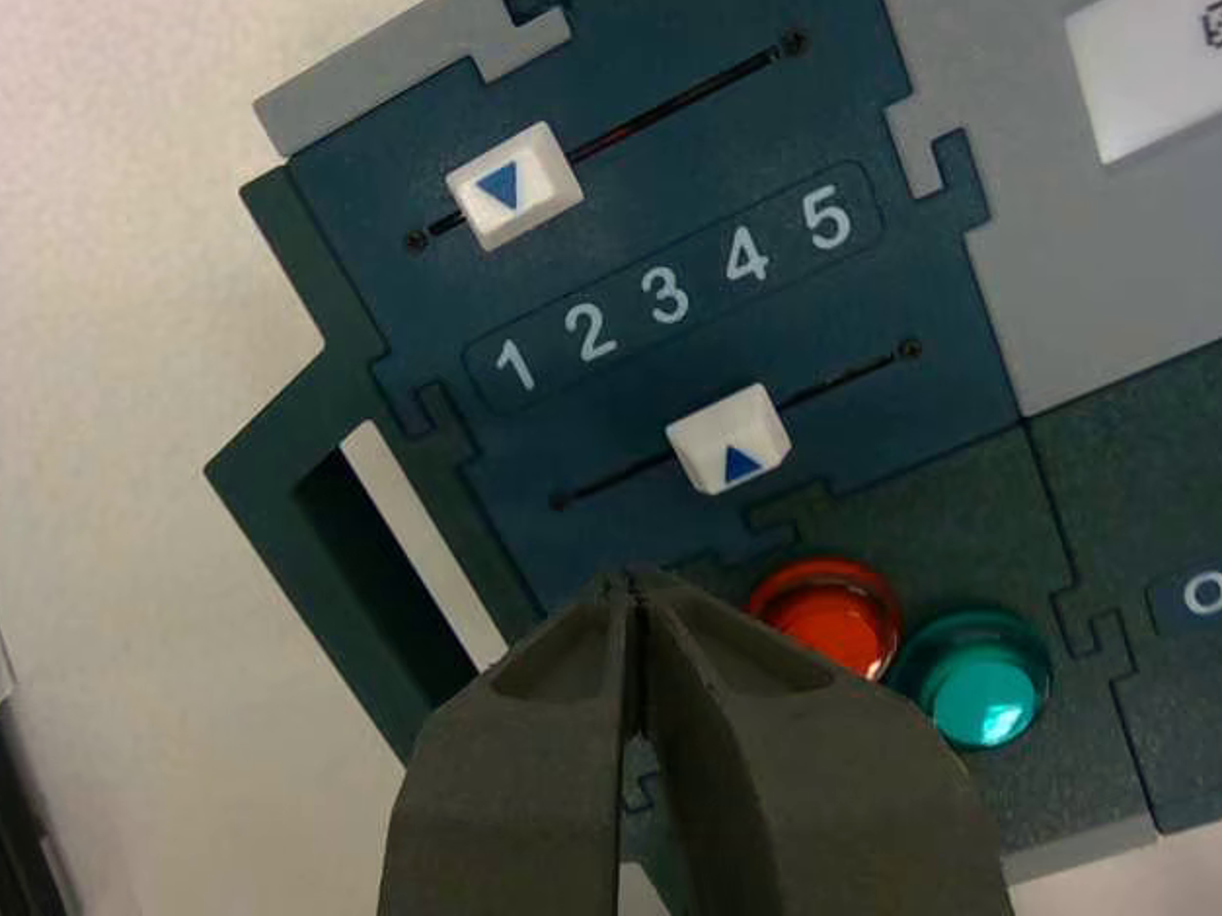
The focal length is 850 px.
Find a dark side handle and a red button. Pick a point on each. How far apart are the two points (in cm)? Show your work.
Dark side handle: pixel (398, 568), depth: about 19.5 cm
Red button: pixel (827, 616), depth: about 16.2 cm
Offset across the image: about 8.9 cm
Depth offset = 19.5 - 16.2 = 3.3 cm
Distance = sqrt(offset across the image^2 + depth offset^2) = sqrt(8.9^2 + 3.3^2) = 9.5 cm
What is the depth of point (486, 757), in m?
0.076
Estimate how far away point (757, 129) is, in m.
0.140
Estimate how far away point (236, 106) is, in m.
0.225
